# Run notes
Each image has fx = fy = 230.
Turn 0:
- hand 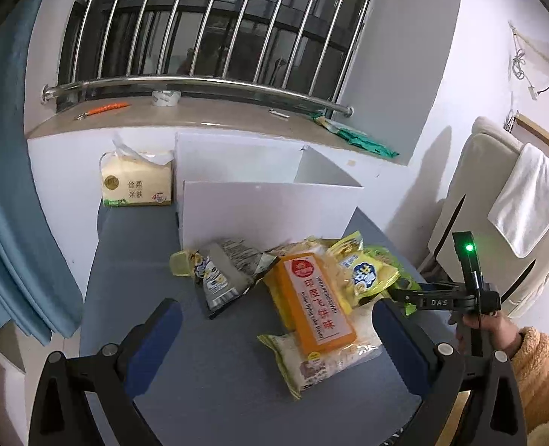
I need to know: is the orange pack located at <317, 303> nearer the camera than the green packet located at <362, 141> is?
yes
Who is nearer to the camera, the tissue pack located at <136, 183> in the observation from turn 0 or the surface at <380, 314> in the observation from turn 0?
the surface at <380, 314> in the observation from turn 0
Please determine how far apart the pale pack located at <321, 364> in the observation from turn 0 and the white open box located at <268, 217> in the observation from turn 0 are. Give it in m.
0.195 metres
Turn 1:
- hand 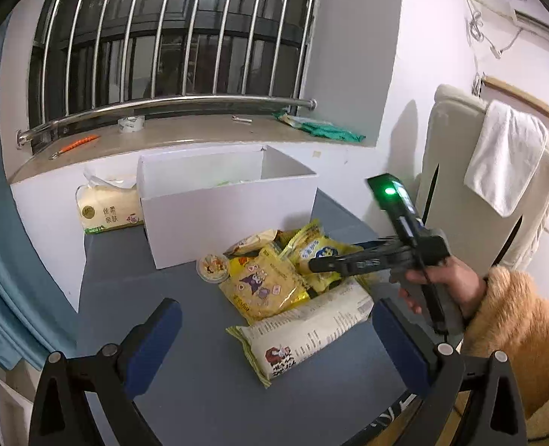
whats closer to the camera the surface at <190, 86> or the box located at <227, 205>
the box located at <227, 205>
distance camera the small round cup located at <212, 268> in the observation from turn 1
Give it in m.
0.303 metres
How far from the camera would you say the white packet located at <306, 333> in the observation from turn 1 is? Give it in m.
0.214 metres
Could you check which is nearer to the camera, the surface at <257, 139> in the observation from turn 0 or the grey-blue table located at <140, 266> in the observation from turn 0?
the grey-blue table located at <140, 266> in the observation from turn 0
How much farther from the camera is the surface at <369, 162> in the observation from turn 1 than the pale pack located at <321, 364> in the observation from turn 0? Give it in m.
0.603 metres
